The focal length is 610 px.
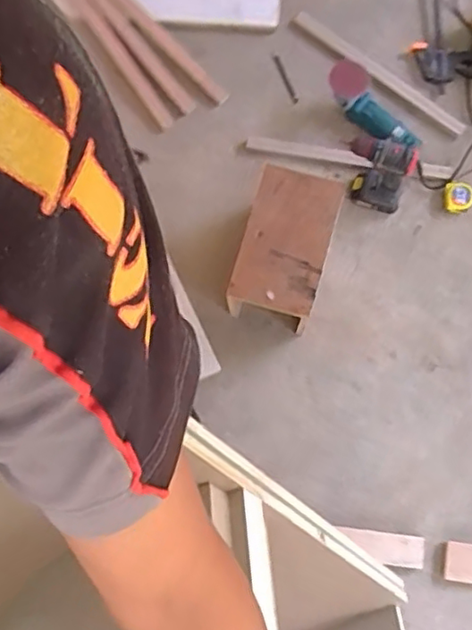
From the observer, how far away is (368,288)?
1.561m

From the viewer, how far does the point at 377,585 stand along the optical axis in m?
1.037

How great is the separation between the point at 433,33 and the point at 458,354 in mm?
951

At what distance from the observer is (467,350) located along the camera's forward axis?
4.840 ft

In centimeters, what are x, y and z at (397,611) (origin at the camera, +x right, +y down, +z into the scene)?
(30.6, 56.2, 113.2)

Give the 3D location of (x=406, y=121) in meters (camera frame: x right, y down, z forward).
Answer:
(0.464, -0.525, 1.669)

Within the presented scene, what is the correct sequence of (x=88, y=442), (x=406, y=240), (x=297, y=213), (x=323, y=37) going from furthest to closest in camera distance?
(x=323, y=37), (x=406, y=240), (x=297, y=213), (x=88, y=442)

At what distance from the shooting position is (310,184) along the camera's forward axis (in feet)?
4.497

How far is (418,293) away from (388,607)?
29.63 inches

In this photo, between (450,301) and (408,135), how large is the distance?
1.461 feet

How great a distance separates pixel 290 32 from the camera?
1.790m

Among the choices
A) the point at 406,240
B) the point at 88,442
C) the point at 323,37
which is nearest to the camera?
the point at 88,442

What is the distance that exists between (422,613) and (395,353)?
60.3 cm

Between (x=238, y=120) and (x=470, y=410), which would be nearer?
(x=470, y=410)

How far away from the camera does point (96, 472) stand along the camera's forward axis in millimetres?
227

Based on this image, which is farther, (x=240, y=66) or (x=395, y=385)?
(x=240, y=66)

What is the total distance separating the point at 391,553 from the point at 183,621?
46.12 inches

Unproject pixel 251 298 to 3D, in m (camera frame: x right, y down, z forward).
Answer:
(0.034, -0.036, 1.329)

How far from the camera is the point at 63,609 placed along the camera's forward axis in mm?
648

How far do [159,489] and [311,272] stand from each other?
1.102 m

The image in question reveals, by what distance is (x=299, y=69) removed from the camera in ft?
5.674

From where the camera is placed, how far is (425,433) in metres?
1.456

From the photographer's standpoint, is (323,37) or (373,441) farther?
(323,37)
